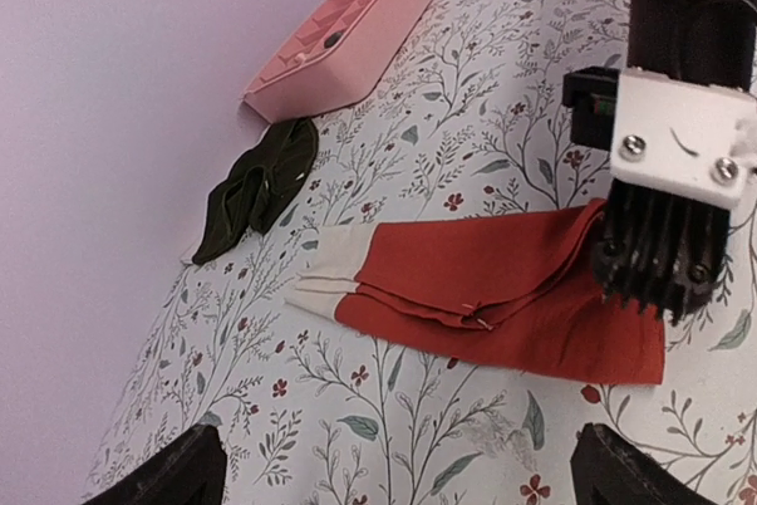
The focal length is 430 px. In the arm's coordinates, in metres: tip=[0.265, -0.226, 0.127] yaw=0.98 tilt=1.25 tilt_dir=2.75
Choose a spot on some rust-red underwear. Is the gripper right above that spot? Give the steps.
Rust-red underwear: at (502, 288)
Going straight down, the gripper lands at: (535, 496)
Gap right in the image ≈ 0.003 m
Gap up in the image ≈ 0.116 m
Image right, in the arm's axes = (cos(yaw), sin(yaw)) = (cos(0.98), sin(0.98)) = (0.557, 0.830)
Image up, in the arm's axes = (-sin(yaw), cos(yaw)) = (-0.830, 0.557)
Move = gap right × image right + gap up × image up = 0.003 × (0.557, 0.830) + 0.116 × (-0.830, 0.557) = (-0.095, 0.067) m
Target = tip + move = (0.265, -0.226) + (-0.095, 0.067) = (0.170, -0.159) m
Distance to move = √((-0.095)² + 0.067²) = 0.116 m
Lined up (within 0.02 m)? 0.116 ≥ 0.02, so no
